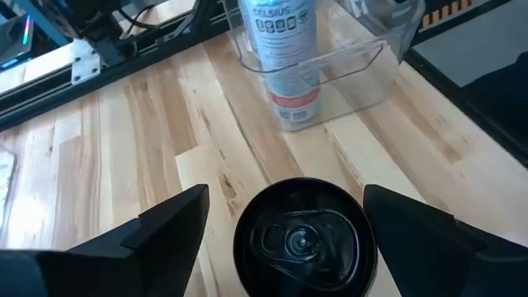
Along where the gripper points, the separation between its tips and the can seen at <281, 23> is 0.13 m.
Seen from the wrist camera, the can seen at <281, 23> sits off the gripper axis vertically, at 0.08 m up.
